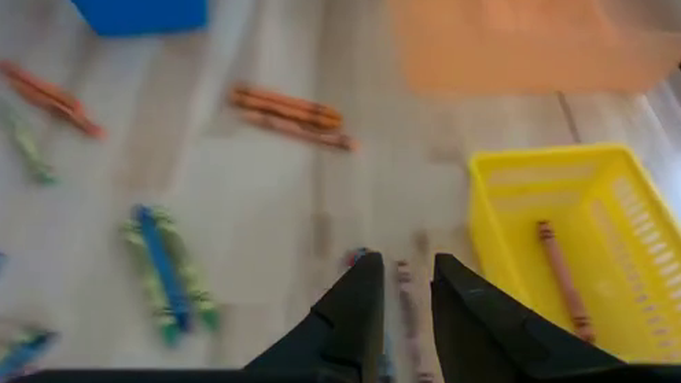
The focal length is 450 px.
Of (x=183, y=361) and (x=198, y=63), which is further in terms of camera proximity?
(x=198, y=63)

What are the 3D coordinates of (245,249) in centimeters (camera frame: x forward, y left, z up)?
(28.7, 6.0, -3.7)

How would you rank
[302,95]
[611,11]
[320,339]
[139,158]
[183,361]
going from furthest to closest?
[611,11]
[302,95]
[139,158]
[183,361]
[320,339]

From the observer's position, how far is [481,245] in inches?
10.72

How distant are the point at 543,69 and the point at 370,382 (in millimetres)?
357

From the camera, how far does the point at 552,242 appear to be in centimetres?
28.7

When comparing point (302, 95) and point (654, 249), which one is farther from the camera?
point (302, 95)

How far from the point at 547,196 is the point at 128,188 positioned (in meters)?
0.28

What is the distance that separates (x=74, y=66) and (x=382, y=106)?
251 mm

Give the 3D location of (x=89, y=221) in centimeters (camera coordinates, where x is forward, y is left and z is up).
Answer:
(29.5, 15.9, -1.9)

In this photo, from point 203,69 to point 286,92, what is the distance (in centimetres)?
7.3

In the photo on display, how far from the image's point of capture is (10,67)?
14.40 inches

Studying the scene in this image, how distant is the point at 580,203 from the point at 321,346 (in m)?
0.29

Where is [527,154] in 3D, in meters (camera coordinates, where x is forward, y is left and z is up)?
(0.268, -0.115, 0.023)

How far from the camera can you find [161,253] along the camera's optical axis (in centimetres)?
27.7

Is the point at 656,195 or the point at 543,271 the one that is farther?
the point at 543,271

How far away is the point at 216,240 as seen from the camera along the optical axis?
0.952 ft

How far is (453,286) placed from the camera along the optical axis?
85 mm

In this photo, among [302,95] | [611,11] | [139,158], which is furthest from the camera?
[611,11]

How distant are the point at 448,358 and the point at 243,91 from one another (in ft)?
1.02

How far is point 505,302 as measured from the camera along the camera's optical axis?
7.7 centimetres

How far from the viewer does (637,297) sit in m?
0.26

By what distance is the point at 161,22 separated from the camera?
397 mm
